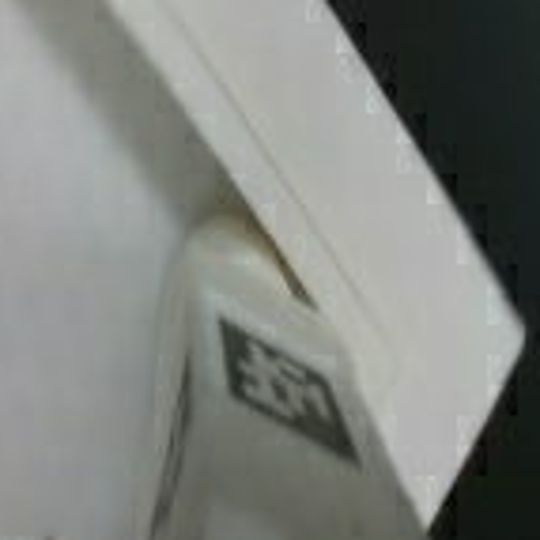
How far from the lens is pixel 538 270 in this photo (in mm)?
166

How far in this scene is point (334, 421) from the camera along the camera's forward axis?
0.082 metres

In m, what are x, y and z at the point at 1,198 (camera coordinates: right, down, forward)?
(-0.065, -0.010, 0.140)

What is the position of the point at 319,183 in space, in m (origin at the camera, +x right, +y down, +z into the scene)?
(0.010, -0.010, 0.124)

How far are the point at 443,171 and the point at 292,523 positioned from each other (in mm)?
109

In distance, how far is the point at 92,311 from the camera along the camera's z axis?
0.147 meters

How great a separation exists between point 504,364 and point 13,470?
0.392ft

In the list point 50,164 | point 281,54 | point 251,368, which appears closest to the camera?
point 251,368

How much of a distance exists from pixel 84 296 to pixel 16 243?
0.058ft

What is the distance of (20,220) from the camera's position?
142mm

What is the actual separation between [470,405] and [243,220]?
0.056 meters

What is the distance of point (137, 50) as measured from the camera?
14.0 centimetres

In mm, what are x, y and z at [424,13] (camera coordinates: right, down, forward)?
(38, -36, 152)

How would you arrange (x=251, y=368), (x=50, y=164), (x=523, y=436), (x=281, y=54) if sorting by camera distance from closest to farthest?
1. (x=251, y=368)
2. (x=281, y=54)
3. (x=50, y=164)
4. (x=523, y=436)

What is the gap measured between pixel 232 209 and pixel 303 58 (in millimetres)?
36

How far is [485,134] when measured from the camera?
0.520ft

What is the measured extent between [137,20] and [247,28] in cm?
2.1

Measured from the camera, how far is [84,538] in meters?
0.155

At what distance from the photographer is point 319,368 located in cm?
9.5

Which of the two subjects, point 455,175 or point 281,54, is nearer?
point 281,54

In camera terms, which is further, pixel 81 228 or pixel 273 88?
pixel 81 228

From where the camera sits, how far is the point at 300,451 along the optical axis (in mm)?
70
